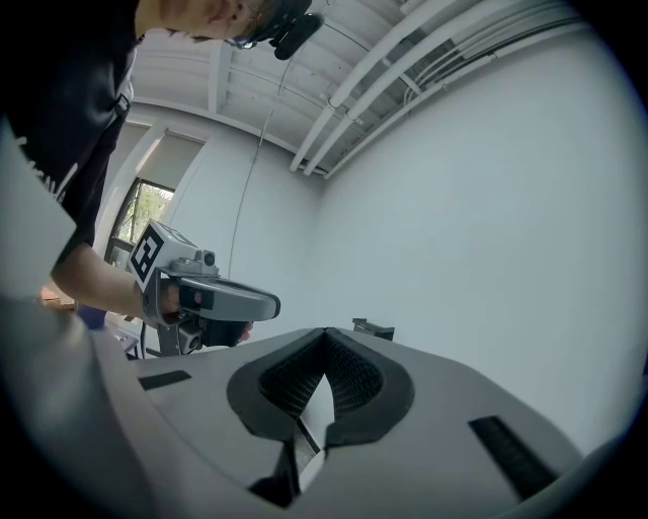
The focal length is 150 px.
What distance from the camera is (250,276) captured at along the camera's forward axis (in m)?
1.395

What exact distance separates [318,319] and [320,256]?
1.896 ft

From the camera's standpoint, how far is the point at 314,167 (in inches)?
65.03

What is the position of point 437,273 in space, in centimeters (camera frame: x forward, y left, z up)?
(51.8, -44.1, -7.3)

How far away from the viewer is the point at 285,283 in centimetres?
156.0

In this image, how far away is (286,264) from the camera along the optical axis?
1.593 m

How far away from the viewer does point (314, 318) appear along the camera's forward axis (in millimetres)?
1209

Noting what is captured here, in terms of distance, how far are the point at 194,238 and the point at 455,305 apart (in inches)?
73.22

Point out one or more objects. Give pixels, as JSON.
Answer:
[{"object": "window", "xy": [143, 218]}]

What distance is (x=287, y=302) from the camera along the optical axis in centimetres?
154.0

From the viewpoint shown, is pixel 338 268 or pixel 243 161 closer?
pixel 338 268

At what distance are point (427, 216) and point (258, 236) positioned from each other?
1.446 metres

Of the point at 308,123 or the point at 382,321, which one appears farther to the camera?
the point at 308,123

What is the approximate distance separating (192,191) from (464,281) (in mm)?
2085

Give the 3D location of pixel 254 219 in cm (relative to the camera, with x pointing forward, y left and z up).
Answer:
(147.7, 74.0, 36.7)

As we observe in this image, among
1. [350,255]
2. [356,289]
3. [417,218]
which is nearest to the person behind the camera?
[417,218]

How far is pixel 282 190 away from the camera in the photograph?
1.675 meters

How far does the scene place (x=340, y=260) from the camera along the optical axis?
44.82 inches
